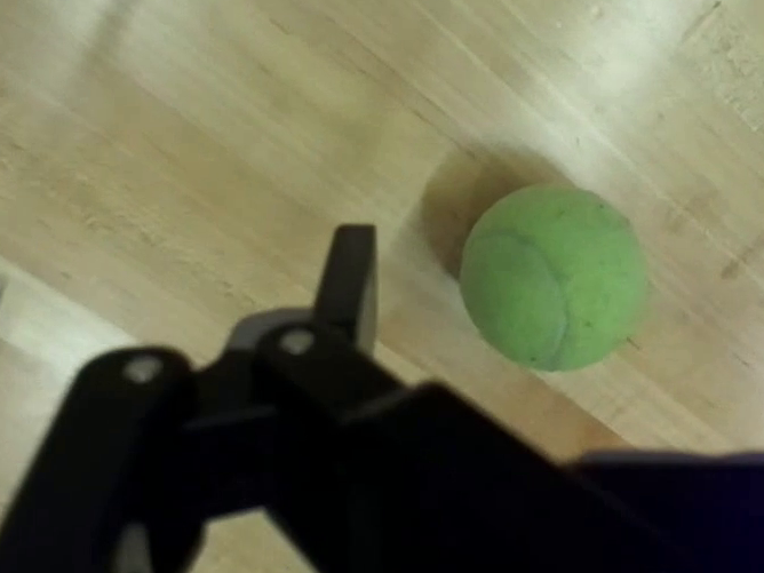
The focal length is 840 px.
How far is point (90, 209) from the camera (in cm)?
29.2
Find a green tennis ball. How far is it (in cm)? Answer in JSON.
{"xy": [555, 286], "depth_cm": 26.4}
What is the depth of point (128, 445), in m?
0.091
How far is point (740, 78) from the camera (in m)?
0.323
